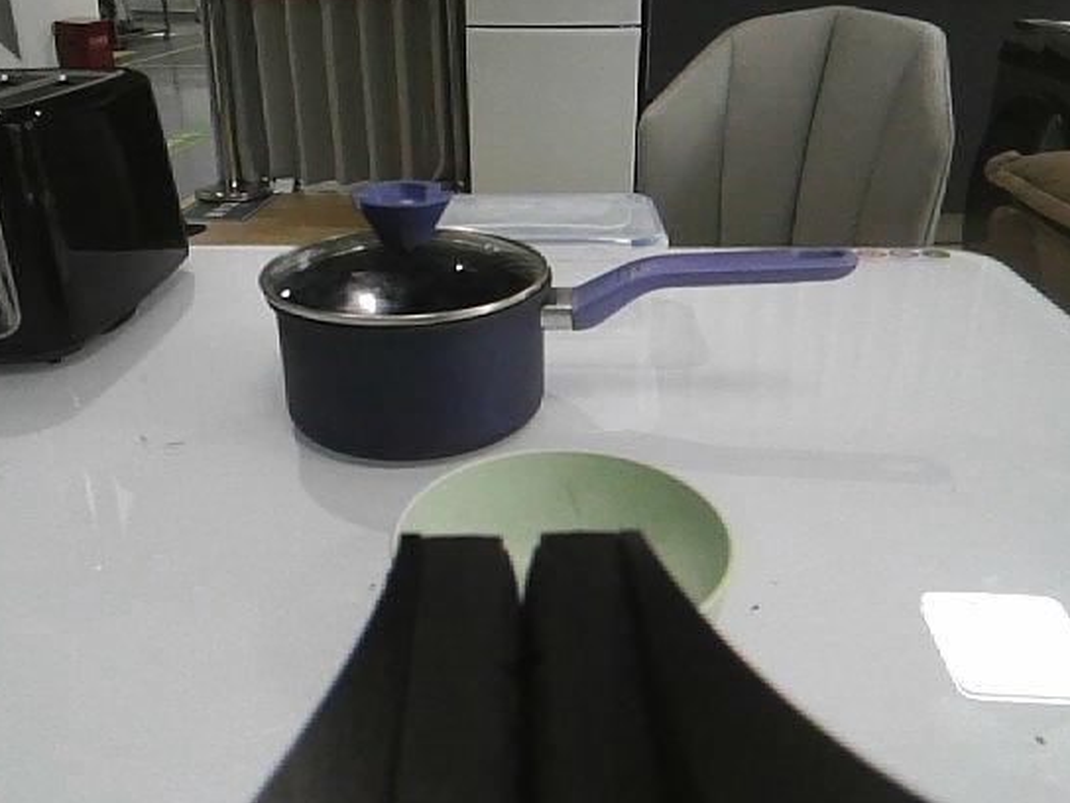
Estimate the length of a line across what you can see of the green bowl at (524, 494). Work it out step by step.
Physical span ≈ 13.1 cm
Edge pixels: (412, 503), (729, 538)
Span in pixels = √((729 − 412)² + (538 − 503)²) = 319 px
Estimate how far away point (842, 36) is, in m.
1.588
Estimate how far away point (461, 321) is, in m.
0.527
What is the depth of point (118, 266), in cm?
75.4
